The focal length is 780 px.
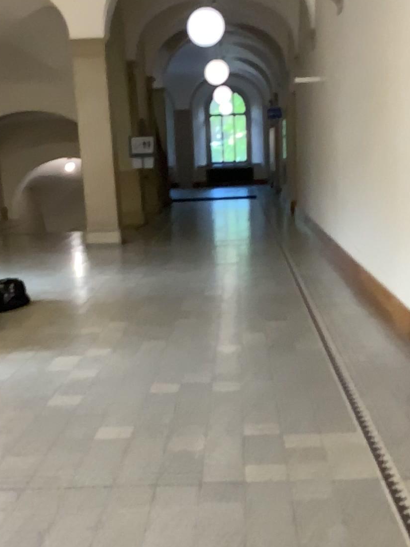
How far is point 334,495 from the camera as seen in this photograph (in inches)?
130

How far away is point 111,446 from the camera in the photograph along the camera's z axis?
3.96 meters

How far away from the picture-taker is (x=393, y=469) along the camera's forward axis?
3539 millimetres

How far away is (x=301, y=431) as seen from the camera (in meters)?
4.04

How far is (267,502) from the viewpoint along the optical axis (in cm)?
324

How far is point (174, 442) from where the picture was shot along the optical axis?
3.97 meters
